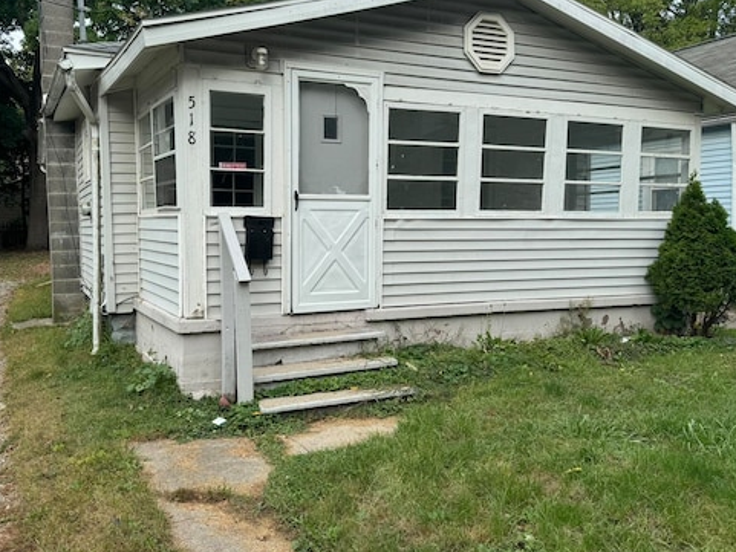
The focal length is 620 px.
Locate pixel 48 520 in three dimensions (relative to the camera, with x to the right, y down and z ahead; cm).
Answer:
(-158, 121, 302)

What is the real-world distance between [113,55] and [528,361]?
15.7 feet

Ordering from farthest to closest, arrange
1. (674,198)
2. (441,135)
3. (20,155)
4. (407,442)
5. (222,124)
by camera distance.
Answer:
1. (20,155)
2. (674,198)
3. (441,135)
4. (222,124)
5. (407,442)

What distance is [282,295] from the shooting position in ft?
16.8

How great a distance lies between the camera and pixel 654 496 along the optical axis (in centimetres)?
295

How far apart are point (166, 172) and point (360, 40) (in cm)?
206

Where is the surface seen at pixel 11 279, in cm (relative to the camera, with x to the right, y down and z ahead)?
(-837, 7, 1408)

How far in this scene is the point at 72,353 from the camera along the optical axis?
639 cm

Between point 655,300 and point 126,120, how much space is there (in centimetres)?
606

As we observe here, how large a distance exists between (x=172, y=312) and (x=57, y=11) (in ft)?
17.7

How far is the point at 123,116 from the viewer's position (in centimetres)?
628

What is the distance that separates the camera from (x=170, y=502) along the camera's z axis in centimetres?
320

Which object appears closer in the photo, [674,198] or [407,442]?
[407,442]

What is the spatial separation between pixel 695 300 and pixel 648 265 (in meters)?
0.75

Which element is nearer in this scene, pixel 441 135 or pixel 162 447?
pixel 162 447

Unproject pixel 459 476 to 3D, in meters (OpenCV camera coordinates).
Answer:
(0.47, 1.03, 3.24)

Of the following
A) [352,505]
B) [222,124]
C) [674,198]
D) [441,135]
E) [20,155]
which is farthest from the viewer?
[20,155]

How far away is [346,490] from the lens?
315 cm

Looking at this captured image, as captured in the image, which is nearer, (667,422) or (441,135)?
(667,422)

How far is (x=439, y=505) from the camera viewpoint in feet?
9.67

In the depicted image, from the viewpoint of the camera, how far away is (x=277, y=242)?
16.6 feet

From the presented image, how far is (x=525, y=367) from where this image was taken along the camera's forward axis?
5495 mm

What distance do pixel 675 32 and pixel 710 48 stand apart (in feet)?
24.5
